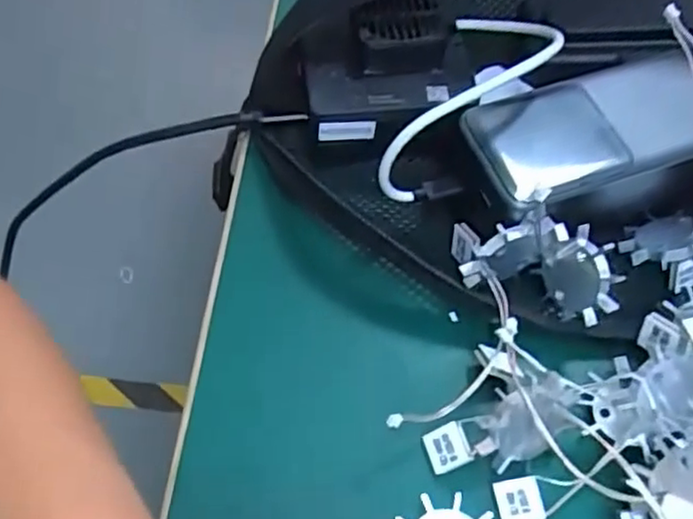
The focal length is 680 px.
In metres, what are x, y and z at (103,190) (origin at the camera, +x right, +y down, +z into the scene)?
(-0.138, -0.039, 0.382)

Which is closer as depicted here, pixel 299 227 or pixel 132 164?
pixel 299 227

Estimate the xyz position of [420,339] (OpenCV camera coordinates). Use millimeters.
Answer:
(32, 34, 290)

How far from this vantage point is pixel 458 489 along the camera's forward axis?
24.8 cm

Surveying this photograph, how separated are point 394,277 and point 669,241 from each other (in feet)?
0.38

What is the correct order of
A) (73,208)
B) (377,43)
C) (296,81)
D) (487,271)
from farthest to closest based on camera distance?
1. (73,208)
2. (296,81)
3. (377,43)
4. (487,271)

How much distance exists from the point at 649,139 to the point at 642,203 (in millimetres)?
30

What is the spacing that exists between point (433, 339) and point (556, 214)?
0.07 meters

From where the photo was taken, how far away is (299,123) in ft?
1.07

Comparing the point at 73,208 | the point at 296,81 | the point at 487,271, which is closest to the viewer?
the point at 487,271

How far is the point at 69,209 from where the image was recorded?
1.309 feet

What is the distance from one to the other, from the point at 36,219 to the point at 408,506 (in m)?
0.29

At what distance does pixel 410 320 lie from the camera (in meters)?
0.29

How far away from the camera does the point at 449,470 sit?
25.1 cm

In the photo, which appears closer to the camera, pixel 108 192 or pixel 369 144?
pixel 369 144

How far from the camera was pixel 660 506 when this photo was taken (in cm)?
22.7

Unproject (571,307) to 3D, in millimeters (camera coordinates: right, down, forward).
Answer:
(90, 19, 274)

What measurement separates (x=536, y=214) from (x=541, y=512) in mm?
112

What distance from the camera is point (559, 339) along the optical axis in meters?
0.28

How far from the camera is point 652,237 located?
298 millimetres

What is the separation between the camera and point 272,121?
32.6cm

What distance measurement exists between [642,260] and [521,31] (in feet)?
0.39

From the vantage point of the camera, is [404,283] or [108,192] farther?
[108,192]
